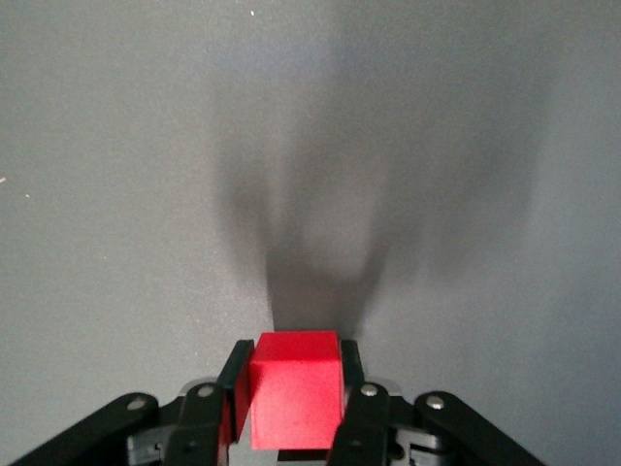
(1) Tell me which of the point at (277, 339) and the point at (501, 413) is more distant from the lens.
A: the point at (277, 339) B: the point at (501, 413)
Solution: B
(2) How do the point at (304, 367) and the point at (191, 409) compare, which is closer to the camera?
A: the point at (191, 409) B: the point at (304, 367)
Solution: A
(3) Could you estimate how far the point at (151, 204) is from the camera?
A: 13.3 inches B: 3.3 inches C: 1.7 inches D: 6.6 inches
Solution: D
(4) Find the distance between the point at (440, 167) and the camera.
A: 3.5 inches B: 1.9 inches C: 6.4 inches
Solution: C
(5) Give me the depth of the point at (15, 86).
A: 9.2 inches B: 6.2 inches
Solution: B
